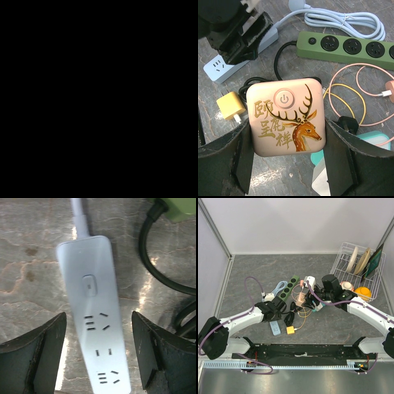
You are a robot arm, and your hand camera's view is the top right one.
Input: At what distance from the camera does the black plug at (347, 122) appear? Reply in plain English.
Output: The black plug at (347, 122) has a depth from the camera of 28.9 cm.
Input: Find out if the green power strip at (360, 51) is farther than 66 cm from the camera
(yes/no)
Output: no
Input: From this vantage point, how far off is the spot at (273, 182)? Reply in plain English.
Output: From the viewpoint of this photo, the spot at (273, 182) is 30.2 cm away.
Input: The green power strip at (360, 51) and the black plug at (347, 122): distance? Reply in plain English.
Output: The segment joining the green power strip at (360, 51) and the black plug at (347, 122) has a length of 14.2 cm.
